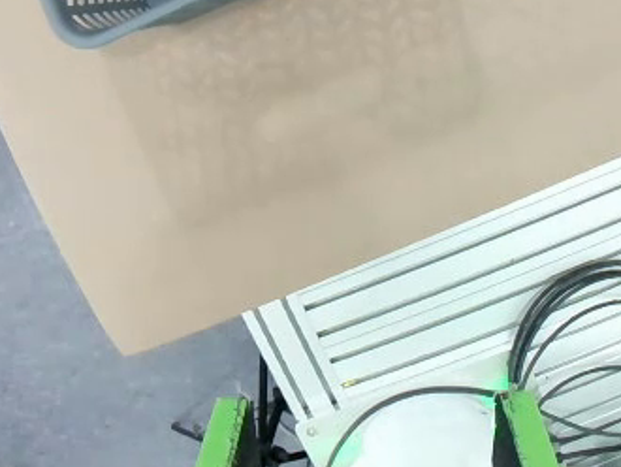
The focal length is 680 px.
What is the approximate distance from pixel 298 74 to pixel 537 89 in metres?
0.16

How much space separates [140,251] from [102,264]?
0.110ft

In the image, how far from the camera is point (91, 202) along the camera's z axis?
478 millimetres

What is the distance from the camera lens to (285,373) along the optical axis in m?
0.66

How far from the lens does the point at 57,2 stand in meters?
0.32

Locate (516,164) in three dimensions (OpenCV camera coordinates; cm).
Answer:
(13.6, -4.5, 43.5)

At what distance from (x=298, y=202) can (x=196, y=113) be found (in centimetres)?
9.1

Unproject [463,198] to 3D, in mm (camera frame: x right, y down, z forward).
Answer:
(102, -23, 446)

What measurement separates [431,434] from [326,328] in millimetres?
140

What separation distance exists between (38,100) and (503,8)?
0.33m

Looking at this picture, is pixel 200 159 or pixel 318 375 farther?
pixel 318 375

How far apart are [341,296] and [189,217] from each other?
205 mm

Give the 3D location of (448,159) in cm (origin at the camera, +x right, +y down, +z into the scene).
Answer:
(9.1, -4.9, 43.9)

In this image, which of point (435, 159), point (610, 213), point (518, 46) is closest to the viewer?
point (518, 46)

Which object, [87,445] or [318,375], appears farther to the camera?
[87,445]

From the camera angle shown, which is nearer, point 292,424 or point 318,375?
point 318,375

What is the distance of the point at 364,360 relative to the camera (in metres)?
0.64

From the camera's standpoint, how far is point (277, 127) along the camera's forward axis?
1.467 ft

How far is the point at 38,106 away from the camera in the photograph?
1.518ft

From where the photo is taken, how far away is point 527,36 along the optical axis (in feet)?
1.34

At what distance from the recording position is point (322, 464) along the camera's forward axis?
0.67m

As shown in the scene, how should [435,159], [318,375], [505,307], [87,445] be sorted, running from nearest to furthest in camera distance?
[435,159] < [505,307] < [318,375] < [87,445]

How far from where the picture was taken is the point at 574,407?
0.63 m
